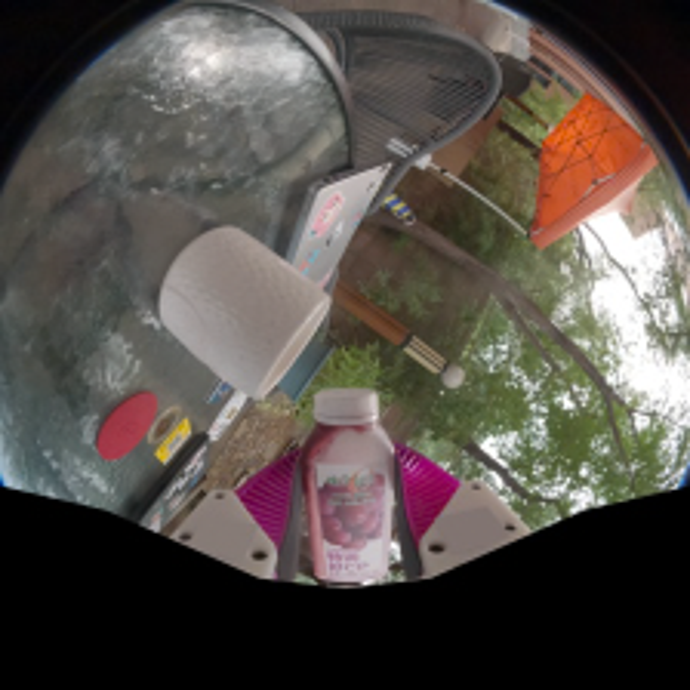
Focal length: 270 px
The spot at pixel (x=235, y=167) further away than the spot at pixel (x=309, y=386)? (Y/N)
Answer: N
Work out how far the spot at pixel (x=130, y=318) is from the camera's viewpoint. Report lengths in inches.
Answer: 5.4 inches.
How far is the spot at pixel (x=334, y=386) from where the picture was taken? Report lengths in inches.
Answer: Somewhere near 20.8 inches.
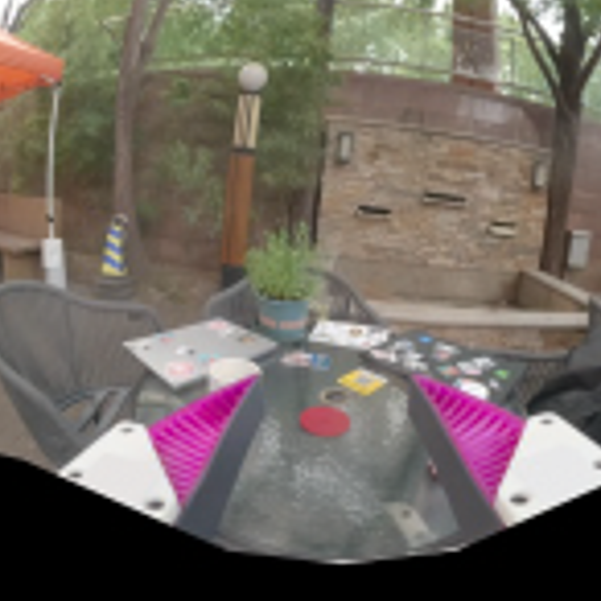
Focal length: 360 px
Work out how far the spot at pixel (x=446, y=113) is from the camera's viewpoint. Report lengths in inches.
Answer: 118.0 inches.
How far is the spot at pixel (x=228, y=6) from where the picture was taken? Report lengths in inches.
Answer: Somewhere near 96.3 inches.
